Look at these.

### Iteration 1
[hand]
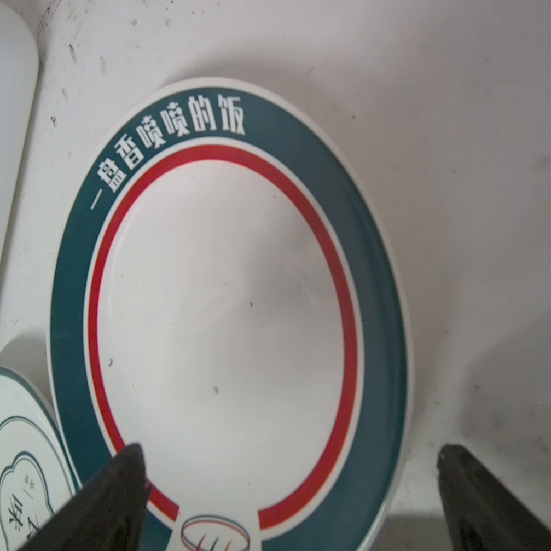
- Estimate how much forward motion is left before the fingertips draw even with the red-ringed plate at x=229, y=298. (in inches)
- The approach depth from the fingertips to the red-ringed plate at x=229, y=298 is about 2.5 inches.

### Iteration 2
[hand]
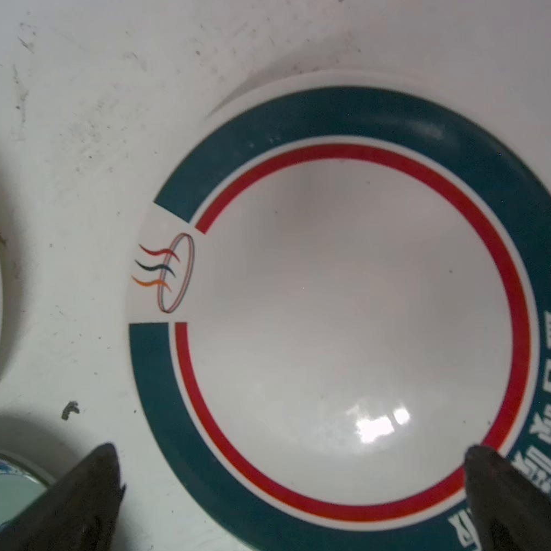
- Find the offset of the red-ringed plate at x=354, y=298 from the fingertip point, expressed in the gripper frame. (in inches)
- My fingers reach the red-ringed plate at x=354, y=298 once I move 1.1 inches right, 0.1 inches up and 2.7 inches forward.

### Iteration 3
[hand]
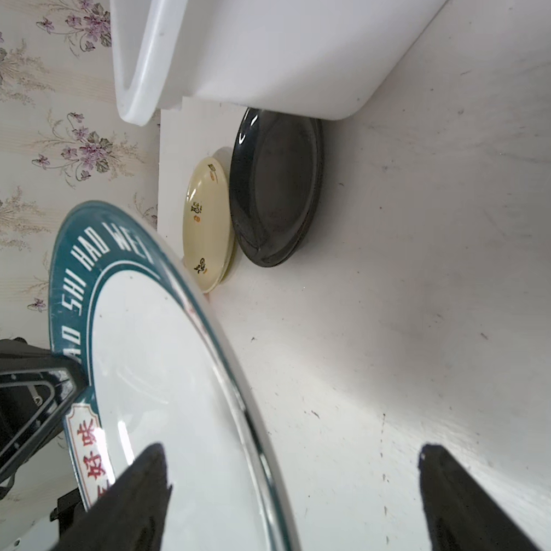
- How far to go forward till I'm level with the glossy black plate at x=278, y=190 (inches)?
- The gripper's remaining advance to be level with the glossy black plate at x=278, y=190 is 10.1 inches.
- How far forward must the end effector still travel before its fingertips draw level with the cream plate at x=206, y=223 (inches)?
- The forward offset of the cream plate at x=206, y=223 from the gripper's fingertips along the gripper's axis is 15.0 inches.
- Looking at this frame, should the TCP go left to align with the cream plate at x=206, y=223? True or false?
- true

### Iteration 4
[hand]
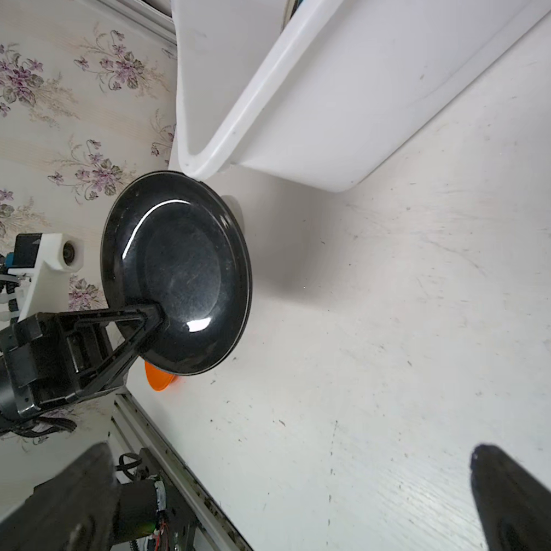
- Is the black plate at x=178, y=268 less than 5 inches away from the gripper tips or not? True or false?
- false

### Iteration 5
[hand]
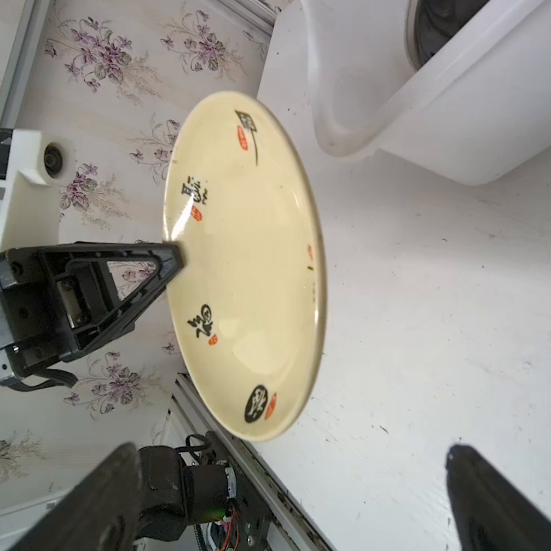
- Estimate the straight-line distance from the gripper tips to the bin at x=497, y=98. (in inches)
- Straight-line range from the fingertips to the bin at x=497, y=98: 8.2 inches.

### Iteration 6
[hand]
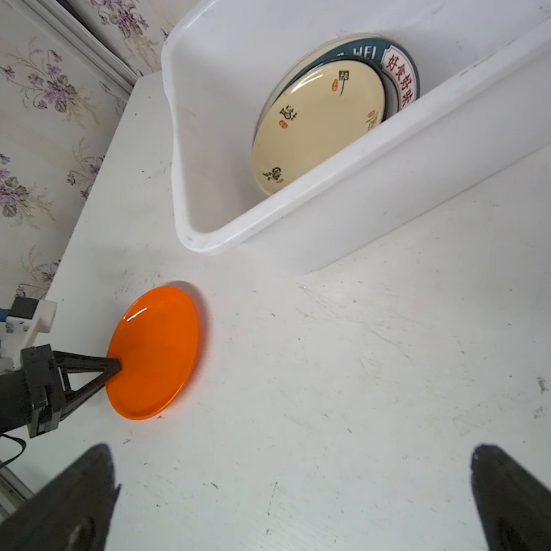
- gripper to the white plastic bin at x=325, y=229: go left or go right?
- Horizontally, the white plastic bin at x=325, y=229 is offset from the gripper to the right.
